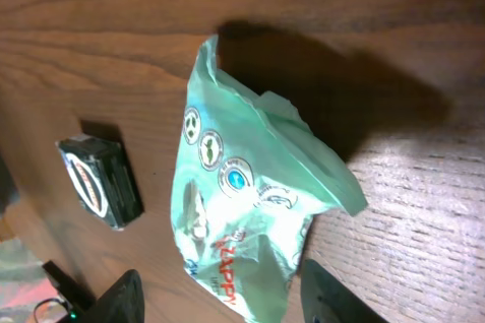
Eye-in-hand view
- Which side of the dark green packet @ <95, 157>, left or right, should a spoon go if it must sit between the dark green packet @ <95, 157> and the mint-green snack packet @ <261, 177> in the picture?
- Right.
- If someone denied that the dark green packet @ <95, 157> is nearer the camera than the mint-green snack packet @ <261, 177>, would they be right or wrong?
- Right.
